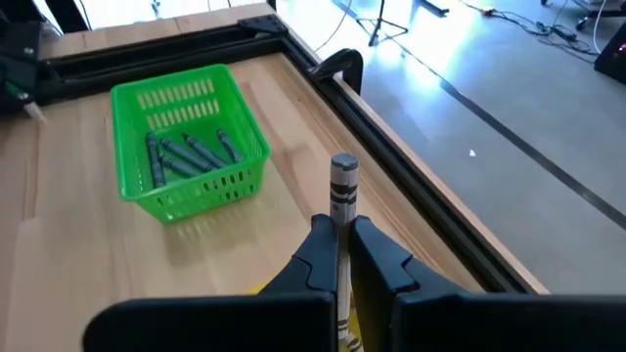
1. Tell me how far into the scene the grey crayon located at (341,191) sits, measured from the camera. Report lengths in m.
Roughly 0.097 m from the viewpoint.
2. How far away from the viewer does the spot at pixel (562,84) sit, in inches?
Depth: 80.9 in.
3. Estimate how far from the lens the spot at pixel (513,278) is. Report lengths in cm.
Somewhere near 23.4 cm.
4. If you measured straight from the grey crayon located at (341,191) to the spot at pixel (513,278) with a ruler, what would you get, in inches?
8.1 in
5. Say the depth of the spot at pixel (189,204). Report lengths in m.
0.264 m from the camera.
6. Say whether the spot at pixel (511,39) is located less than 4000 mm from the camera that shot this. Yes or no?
Yes
